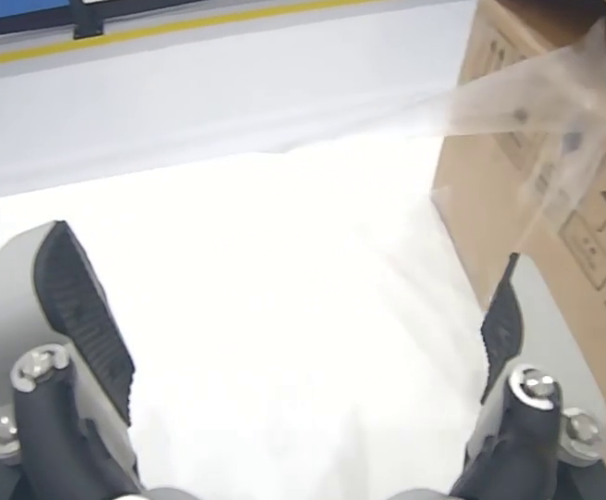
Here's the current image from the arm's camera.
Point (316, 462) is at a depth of 24.5 cm.
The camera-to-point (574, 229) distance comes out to 19.1 cm.
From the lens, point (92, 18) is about 198.5 cm away.
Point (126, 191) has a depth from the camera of 38.1 cm.
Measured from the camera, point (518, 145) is 22.2 cm away.
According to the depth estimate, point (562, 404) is 8.1 cm from the camera.
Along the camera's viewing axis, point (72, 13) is 192.8 cm out.
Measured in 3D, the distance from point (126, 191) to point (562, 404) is 37.0 cm.
